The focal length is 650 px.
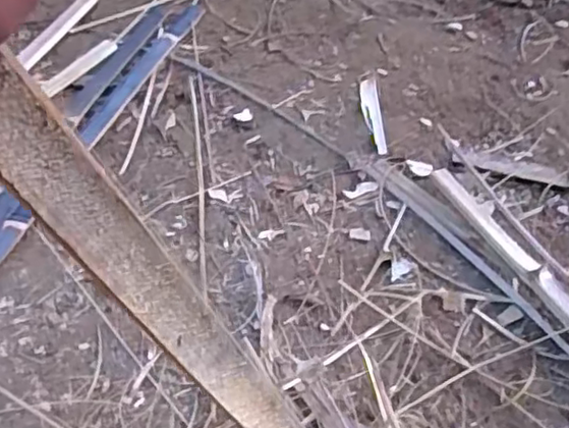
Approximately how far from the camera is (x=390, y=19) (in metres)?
1.190

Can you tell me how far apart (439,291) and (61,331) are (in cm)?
46.3

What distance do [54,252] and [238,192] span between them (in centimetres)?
25.2

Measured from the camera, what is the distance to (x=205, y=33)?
43.55 inches

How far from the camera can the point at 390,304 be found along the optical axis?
2.627 feet

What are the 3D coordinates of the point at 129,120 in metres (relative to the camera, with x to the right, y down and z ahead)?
(-0.226, -0.135, 0.961)

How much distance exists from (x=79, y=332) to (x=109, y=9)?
61.0cm

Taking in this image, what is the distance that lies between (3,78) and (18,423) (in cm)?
56.7

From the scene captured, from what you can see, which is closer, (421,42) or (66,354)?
(66,354)

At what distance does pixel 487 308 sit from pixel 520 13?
69.0cm

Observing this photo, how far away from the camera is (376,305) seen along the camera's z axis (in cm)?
80.0

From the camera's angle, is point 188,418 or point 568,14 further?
point 568,14

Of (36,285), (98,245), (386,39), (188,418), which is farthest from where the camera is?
(386,39)

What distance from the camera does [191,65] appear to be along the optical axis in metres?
1.055

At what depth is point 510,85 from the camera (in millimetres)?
1102

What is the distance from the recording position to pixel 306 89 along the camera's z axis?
1.043m

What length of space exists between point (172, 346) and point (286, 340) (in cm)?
48.0

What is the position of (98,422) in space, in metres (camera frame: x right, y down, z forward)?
(-0.197, 0.220, 0.665)

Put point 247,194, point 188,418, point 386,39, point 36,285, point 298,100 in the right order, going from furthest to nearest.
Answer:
point 386,39
point 298,100
point 247,194
point 36,285
point 188,418

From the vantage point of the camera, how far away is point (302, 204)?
885 millimetres

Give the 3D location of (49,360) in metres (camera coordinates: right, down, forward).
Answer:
(-0.261, 0.162, 0.704)

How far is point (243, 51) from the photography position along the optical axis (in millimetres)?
1096

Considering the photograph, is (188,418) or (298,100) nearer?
(188,418)
